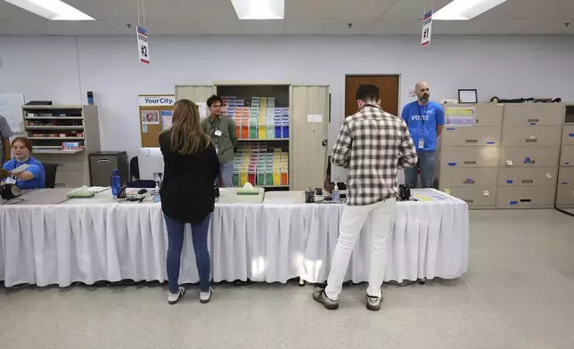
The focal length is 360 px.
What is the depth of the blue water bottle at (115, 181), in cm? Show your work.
Opposite edges: (115, 169), (115, 197)
Real size ≈ 24.9 cm
Size in pixels = 197 - 169 = 28 px
Depth = focal length * real size / size in pixels = 360 * 24.9 / 28 = 320.1 cm
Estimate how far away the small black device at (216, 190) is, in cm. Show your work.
Opposite edges: (215, 182), (217, 200)
Real size ≈ 15.6 cm
Size in pixels = sqrt((217 - 215)^2 + (200 - 182)^2) = 18 px
Depth = focal length * real size / size in pixels = 360 * 15.6 / 18 = 312.0 cm
